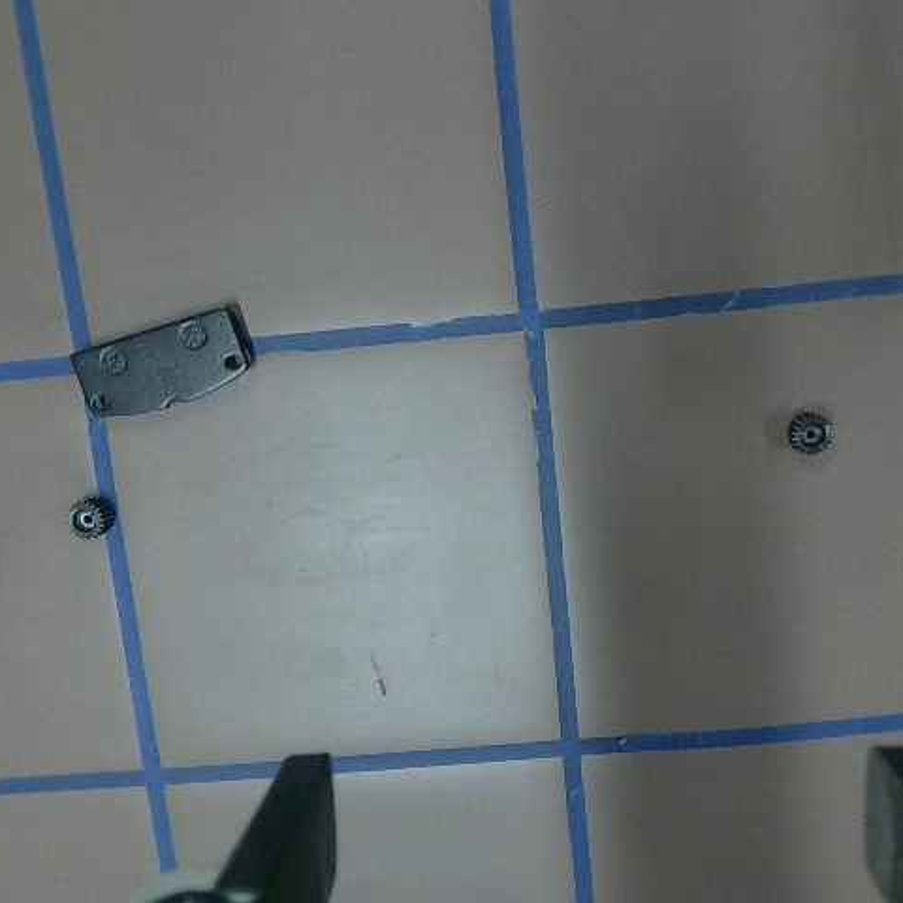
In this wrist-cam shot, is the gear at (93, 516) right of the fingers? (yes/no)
no
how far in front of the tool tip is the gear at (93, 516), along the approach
about 30.8 cm
